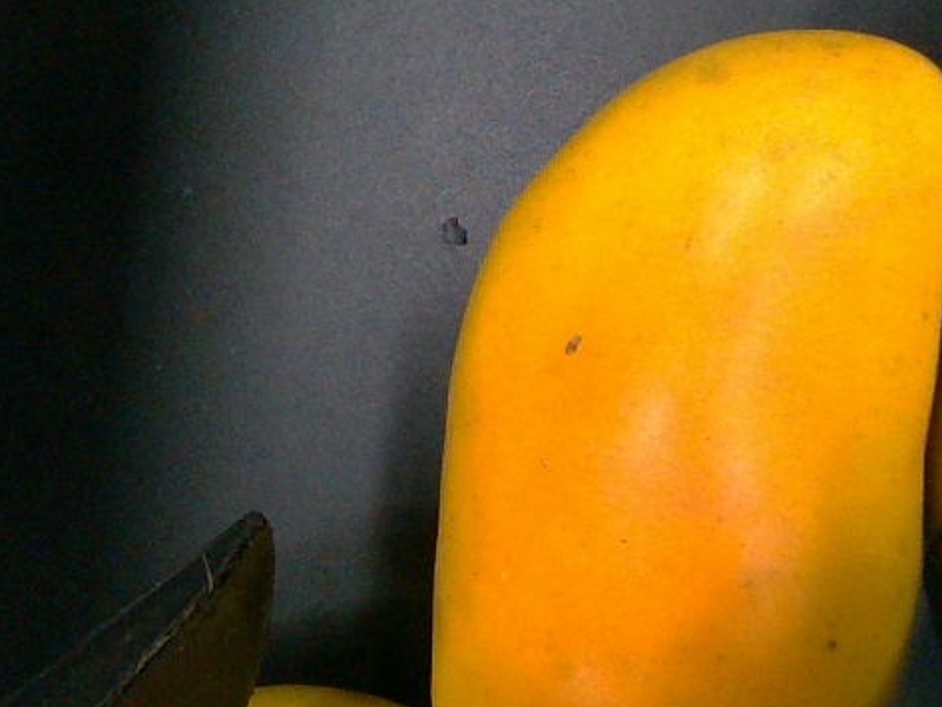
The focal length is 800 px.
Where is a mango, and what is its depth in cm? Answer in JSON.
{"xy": [696, 283], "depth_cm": 7.9}
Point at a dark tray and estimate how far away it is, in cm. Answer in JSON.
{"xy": [196, 182], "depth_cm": 13.8}
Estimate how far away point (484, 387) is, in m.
0.089
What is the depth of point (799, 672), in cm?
8.4
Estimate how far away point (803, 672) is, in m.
0.084
